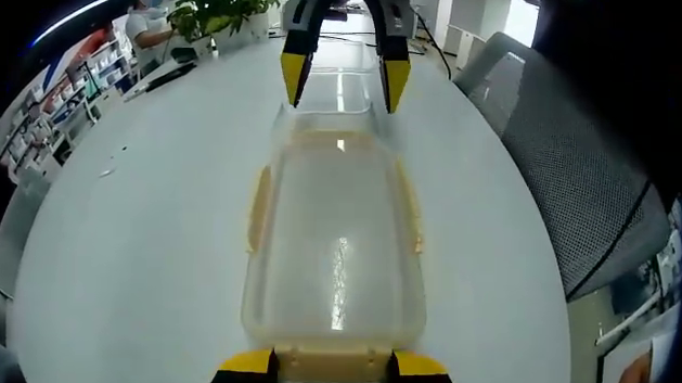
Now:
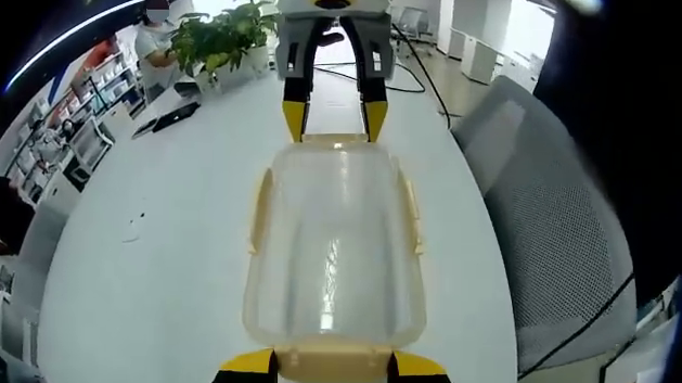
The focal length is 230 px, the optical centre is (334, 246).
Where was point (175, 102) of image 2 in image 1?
[170, 67]
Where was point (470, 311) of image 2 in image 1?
[506, 223]
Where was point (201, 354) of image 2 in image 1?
[155, 276]
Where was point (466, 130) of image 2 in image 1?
[470, 78]
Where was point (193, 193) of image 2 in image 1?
[181, 121]
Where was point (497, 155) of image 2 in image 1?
[501, 99]
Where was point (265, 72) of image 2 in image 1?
[263, 38]
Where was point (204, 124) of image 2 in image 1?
[200, 76]
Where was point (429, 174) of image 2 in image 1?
[437, 103]
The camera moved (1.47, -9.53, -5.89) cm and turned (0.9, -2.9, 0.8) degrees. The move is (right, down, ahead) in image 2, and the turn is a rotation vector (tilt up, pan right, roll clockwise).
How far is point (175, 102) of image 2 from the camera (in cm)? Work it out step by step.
In image 1: (170, 67)
Lens distortion: too large to triangulate
Depth by eye ≈ 60.2 cm
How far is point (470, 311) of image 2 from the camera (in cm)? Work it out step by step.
In image 1: (506, 223)
Lens distortion: too large to triangulate
Depth by eye ≈ 22.0 cm
